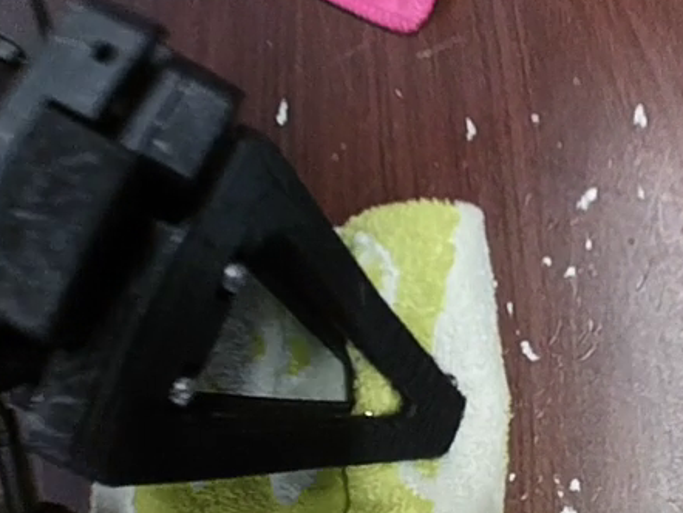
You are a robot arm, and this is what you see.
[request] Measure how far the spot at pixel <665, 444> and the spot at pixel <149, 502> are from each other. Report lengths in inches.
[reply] 6
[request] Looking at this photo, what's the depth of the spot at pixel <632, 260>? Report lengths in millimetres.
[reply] 129
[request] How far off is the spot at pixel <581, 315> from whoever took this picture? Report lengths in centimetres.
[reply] 13
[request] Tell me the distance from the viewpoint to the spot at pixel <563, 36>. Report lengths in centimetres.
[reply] 15
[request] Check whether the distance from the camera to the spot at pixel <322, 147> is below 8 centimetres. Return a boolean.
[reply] False
